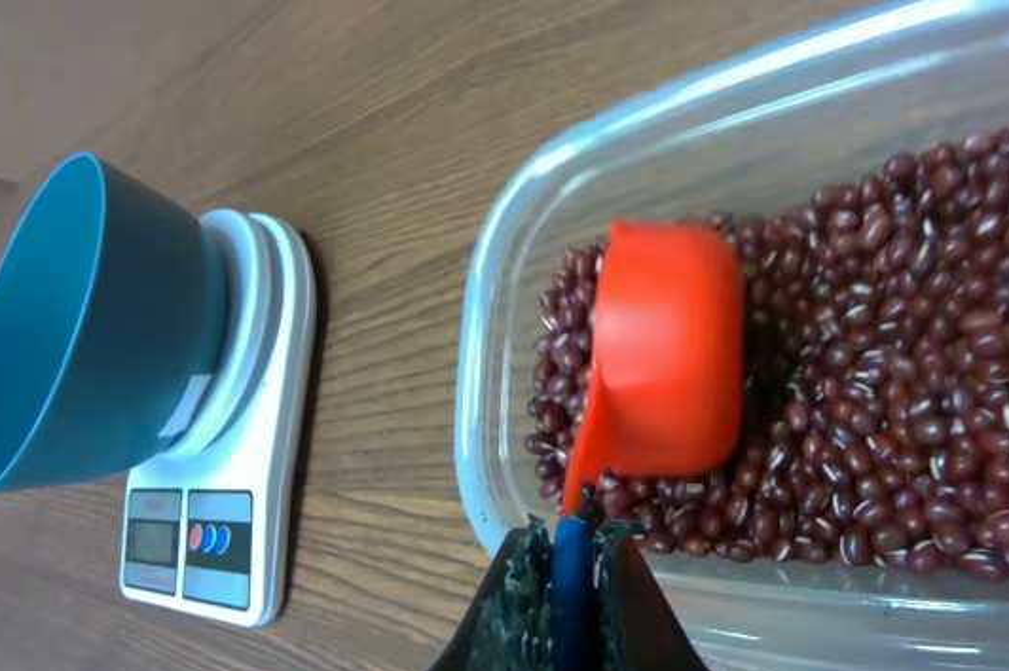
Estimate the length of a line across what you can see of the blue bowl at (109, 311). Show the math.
Physical size ≈ 14.3 cm
Edges: (108, 165), (108, 474)
Apparent size = 474 - 165 = 309 px
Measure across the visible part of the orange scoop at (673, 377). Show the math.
Physical size ≈ 3.4 cm
Edges: (592, 364), (742, 388)
Apparent size = √((742 - 592)² + (388 - 364)²) = 152 px
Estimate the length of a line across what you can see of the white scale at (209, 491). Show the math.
Physical size ≈ 20.7 cm
Edges: (196, 612), (242, 215)
Apparent size = √((242 - 196)² + (612 - 215)²) = 400 px
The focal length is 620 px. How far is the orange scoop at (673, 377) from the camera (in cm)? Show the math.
Depth = focal length × physical size / apparent size = 620 × 3.4 / 152 = 13.9 cm
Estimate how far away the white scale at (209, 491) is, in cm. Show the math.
Depth = focal length × physical size / apparent size = 620 × 20.7 / 400 = 32.1 cm
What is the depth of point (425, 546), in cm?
25.1
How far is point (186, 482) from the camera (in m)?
0.330
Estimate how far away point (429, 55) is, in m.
0.339
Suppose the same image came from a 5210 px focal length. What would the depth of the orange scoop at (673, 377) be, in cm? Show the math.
Depth = focal length × physical size / apparent size = 5210 × 3.4 / 152 = 116.5 cm
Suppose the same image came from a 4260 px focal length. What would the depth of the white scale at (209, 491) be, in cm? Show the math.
Depth = focal length × physical size / apparent size = 4260 × 20.7 / 400 = 220.5 cm
